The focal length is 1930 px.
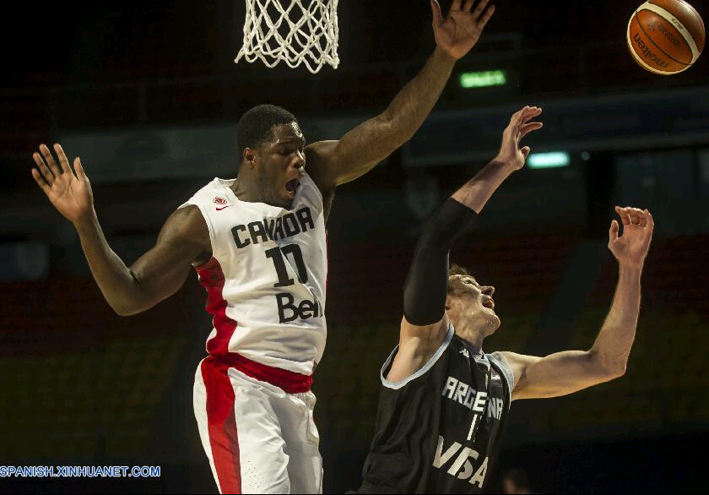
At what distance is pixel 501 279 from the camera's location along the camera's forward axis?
1879 cm

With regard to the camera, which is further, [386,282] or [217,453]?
[386,282]

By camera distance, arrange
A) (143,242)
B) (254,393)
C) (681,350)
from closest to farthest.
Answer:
(254,393), (681,350), (143,242)

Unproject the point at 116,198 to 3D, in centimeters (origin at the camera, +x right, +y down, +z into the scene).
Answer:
(-258, -53, 2086)

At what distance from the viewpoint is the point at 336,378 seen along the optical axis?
55.5 ft

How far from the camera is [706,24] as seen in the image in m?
19.7

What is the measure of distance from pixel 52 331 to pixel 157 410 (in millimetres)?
2578

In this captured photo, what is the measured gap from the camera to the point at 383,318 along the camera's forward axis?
722 inches

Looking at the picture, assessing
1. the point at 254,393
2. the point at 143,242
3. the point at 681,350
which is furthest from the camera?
the point at 143,242

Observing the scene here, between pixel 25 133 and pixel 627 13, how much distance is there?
21.9ft

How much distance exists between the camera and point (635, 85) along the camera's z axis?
754 inches

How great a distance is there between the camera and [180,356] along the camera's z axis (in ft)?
58.0

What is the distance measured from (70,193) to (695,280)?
12637 mm

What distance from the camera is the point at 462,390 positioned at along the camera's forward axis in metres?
7.31

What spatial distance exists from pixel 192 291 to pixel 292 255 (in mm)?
12360

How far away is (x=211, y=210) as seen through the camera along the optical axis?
6997 mm

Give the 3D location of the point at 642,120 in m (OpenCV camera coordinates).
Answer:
(2.87, -1.27, 19.22)

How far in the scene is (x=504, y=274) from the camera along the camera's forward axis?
61.8 ft

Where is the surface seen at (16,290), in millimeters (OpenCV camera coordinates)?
(-3458, 436, 19735)

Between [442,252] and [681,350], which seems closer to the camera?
[442,252]

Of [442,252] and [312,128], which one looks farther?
[312,128]

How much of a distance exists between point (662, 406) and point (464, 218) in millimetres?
9345

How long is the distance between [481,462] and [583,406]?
9.04 m
